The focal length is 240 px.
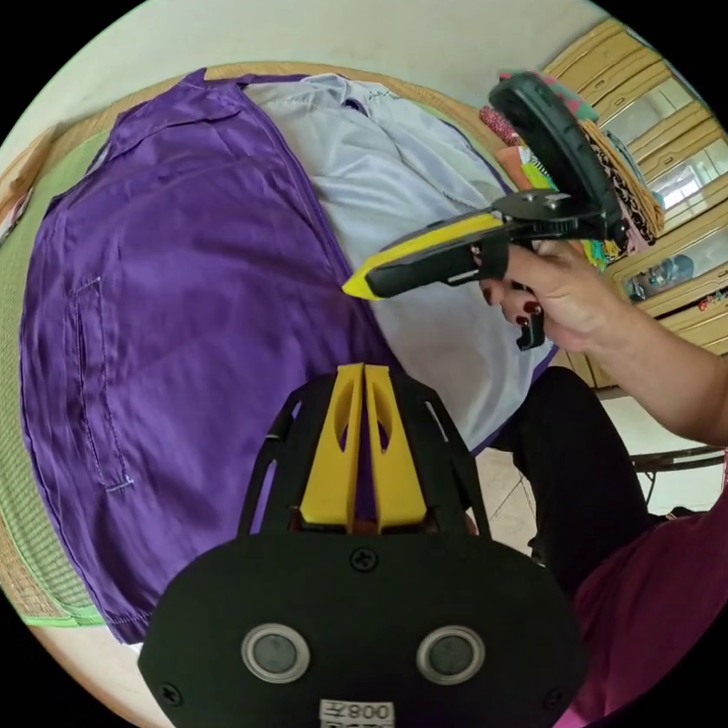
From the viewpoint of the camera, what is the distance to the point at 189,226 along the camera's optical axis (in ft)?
0.699

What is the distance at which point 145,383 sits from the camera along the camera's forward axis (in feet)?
0.560

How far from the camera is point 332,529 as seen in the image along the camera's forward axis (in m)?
0.059

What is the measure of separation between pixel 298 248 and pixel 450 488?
0.930 feet

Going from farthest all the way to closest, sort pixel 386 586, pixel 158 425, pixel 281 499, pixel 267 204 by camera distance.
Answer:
pixel 267 204 → pixel 158 425 → pixel 281 499 → pixel 386 586

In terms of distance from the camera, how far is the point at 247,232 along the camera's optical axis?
0.240 metres

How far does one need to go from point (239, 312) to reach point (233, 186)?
0.191 metres

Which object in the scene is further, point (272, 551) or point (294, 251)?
point (294, 251)

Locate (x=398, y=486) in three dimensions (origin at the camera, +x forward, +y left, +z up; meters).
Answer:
(0.068, -0.011, -0.037)

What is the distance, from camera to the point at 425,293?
11.88 inches

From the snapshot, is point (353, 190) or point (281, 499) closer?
point (281, 499)

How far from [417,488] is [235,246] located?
0.931 ft

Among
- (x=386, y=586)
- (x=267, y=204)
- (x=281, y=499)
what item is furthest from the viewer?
(x=267, y=204)

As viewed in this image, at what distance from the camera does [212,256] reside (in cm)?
21.8

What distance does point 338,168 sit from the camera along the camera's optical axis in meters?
0.303

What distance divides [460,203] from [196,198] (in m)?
0.424

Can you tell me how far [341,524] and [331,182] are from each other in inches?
15.34

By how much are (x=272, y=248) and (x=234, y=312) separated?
9.2 centimetres

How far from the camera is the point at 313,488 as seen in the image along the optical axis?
6.7 centimetres

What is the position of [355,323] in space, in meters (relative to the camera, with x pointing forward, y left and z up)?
(0.266, 0.010, 0.045)

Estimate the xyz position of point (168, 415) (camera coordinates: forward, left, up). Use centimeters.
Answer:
(17.2, 17.5, -4.4)

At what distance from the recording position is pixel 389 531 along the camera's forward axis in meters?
0.059

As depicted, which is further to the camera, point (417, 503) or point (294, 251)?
point (294, 251)
